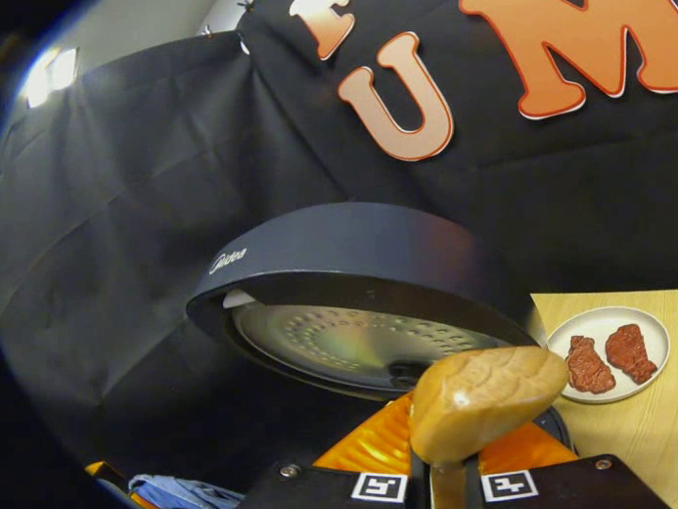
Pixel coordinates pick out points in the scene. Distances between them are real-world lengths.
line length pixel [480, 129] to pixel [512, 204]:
17.3 cm
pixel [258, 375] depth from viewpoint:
85.9 cm
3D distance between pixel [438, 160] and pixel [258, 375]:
81.1 cm
